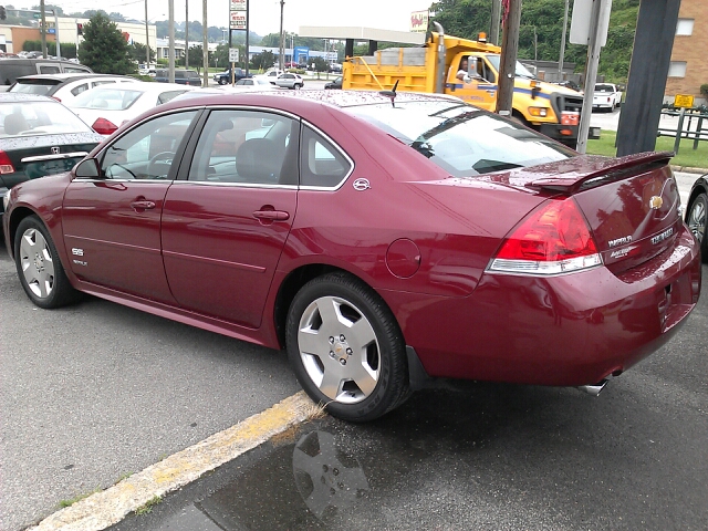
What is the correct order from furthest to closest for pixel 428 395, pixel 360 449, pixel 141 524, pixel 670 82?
pixel 670 82 → pixel 428 395 → pixel 360 449 → pixel 141 524

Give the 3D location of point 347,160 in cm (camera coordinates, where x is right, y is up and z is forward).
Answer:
(-3, 50, 327)

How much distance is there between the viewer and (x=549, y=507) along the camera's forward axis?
106 inches

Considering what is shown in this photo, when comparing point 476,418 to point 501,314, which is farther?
point 476,418

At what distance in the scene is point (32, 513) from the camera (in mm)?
2641

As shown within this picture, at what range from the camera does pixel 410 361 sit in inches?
119

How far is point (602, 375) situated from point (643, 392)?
3.72ft

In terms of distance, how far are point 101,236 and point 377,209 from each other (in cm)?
217

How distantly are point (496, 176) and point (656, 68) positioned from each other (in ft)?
22.7

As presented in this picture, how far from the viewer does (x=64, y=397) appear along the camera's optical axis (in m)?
3.61

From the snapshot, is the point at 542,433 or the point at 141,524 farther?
the point at 542,433

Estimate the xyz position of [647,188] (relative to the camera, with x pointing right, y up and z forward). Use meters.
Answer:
(1.36, 0.35, 3.16)

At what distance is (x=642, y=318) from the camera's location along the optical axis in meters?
2.82

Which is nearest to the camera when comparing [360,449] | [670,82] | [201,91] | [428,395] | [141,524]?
[141,524]

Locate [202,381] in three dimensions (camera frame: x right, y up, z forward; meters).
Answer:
(-0.85, -0.65, 3.84)

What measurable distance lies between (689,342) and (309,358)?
2.63m

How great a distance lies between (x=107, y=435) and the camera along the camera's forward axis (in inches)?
127

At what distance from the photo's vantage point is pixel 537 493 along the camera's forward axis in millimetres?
2795

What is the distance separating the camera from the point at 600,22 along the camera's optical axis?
741 centimetres

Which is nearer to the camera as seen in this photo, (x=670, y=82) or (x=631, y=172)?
(x=631, y=172)

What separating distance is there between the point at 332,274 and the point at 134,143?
1911 millimetres

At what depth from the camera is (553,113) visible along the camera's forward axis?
13969 millimetres

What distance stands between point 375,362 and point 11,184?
15.7 feet
